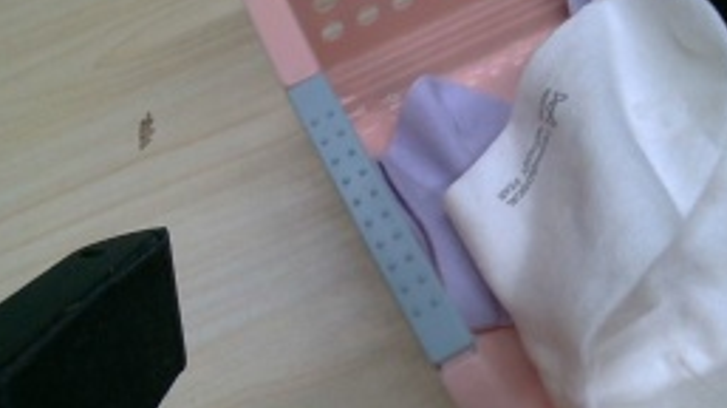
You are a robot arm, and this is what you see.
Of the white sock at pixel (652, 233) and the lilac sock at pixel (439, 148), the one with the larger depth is the lilac sock.
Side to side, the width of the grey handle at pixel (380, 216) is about one centimetre.
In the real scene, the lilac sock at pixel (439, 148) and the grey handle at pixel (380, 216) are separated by nine centimetres, point to point.
